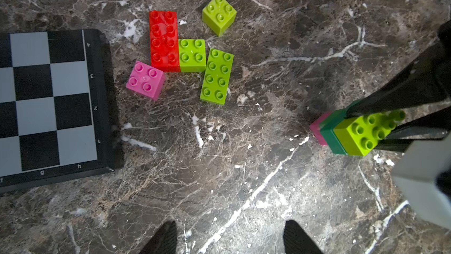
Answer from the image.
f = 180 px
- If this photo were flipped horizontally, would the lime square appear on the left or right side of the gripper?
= right
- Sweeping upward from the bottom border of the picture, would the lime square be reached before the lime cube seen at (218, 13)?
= yes
